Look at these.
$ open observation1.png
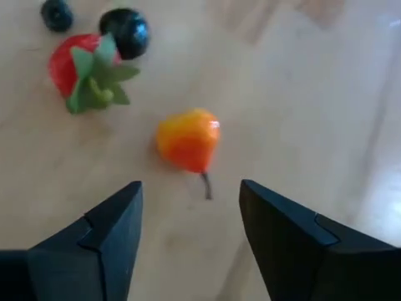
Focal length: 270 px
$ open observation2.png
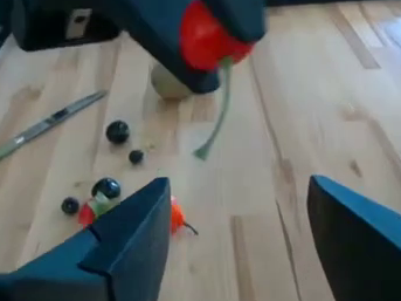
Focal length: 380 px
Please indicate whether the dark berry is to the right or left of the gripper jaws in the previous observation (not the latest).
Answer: Left.
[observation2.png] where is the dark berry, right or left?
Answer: Left.
